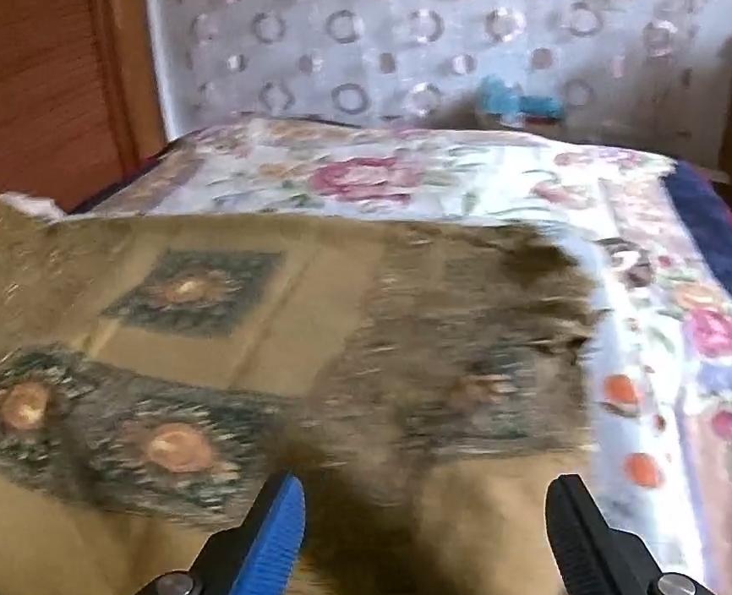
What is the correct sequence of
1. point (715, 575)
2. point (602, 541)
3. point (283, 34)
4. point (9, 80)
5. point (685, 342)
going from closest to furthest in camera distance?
1. point (602, 541)
2. point (715, 575)
3. point (685, 342)
4. point (9, 80)
5. point (283, 34)

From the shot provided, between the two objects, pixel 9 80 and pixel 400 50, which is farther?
pixel 400 50

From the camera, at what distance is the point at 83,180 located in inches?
47.23

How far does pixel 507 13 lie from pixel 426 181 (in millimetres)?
991

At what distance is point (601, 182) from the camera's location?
1.251 m

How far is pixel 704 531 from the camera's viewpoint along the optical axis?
387 mm

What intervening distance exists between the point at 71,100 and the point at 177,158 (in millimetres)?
382

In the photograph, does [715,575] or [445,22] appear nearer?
[715,575]

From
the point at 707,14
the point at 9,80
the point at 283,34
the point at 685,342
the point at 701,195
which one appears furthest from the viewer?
the point at 283,34

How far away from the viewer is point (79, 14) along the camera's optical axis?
1.057 m

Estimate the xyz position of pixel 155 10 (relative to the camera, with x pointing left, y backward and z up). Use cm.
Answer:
(93.3, -195.1, 125.4)

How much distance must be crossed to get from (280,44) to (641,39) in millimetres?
1401

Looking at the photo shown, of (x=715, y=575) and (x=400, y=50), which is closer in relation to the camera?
(x=715, y=575)

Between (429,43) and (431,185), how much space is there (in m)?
0.955

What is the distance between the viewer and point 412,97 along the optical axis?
2042 mm

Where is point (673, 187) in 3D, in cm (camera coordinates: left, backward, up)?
(-79.5, -122.5, 31.3)

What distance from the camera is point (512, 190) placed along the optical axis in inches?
48.66

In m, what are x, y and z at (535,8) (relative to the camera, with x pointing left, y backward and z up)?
(-0.594, -1.726, 1.106)

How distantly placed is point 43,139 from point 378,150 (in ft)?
2.915

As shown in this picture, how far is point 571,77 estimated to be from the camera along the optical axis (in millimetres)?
1833

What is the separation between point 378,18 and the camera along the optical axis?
1.875 m

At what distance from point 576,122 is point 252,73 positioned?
133.0 cm

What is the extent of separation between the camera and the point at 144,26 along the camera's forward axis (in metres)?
1.920
